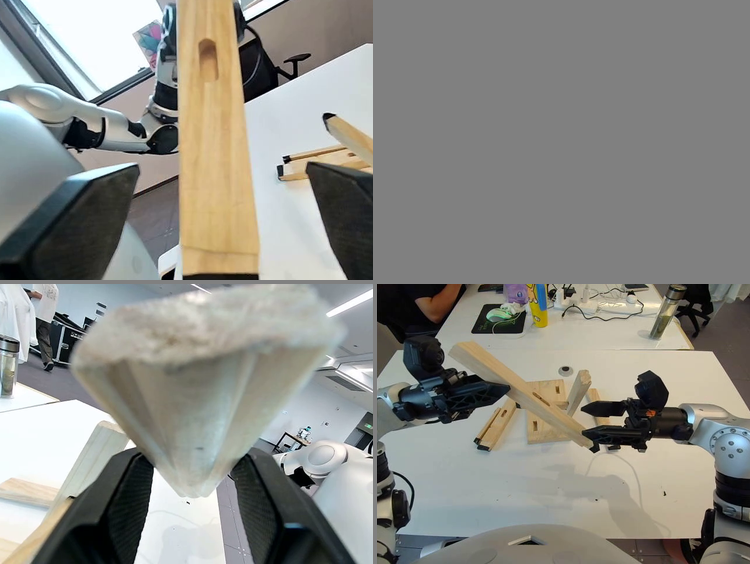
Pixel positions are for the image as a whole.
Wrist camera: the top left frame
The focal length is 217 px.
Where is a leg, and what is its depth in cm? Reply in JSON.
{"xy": [216, 158], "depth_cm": 9.1}
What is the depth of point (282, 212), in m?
0.352
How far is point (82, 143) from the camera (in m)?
0.339
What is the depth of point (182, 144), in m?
0.095
